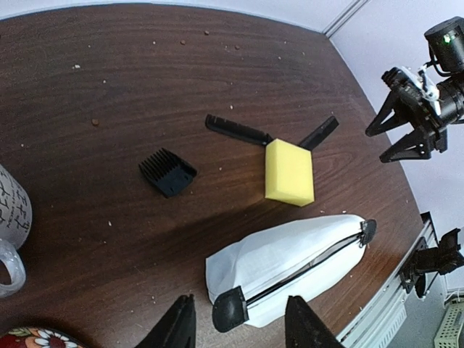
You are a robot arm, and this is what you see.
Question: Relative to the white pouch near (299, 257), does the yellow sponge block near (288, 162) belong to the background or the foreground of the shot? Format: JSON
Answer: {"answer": "the background"}

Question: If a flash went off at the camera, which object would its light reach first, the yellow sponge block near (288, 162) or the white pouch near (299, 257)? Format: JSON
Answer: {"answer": "the white pouch"}

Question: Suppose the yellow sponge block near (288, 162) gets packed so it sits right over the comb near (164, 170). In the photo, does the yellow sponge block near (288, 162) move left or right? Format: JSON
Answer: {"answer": "left"}

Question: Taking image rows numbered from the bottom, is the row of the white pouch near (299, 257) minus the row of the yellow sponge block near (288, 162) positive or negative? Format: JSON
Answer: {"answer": "negative"}

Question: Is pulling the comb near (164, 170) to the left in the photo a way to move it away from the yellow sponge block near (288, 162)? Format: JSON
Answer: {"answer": "yes"}

